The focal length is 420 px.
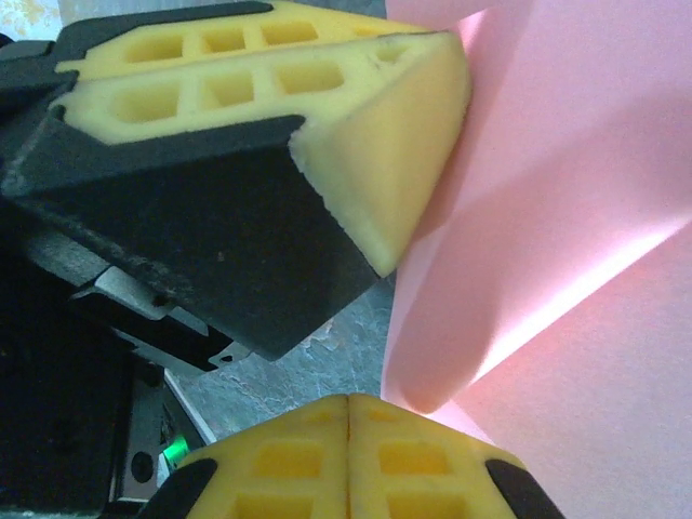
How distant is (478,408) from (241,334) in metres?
0.054

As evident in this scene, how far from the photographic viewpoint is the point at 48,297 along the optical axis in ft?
0.226

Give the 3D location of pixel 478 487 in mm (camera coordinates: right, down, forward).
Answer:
(17, 32, 57)

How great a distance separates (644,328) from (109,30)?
10.6cm

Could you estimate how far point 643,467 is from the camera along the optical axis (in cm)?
6.7

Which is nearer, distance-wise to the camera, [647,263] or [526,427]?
[647,263]

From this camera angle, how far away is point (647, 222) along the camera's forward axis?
6.1cm

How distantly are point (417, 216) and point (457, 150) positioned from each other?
18mm

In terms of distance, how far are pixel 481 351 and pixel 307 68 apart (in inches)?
2.53

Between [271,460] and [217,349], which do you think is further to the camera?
[217,349]

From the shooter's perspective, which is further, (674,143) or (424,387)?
(424,387)

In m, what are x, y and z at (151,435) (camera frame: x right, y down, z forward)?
(-0.043, 0.039, 0.092)

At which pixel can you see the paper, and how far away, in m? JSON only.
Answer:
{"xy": [563, 217], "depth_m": 0.070}

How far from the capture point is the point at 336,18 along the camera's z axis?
79 millimetres

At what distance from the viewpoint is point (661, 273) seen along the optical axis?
0.060 meters

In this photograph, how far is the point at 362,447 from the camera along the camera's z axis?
0.220ft

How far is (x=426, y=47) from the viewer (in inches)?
2.73

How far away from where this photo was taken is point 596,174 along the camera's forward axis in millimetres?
65
